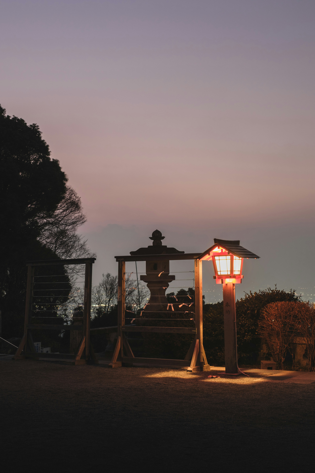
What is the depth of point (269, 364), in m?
8.547
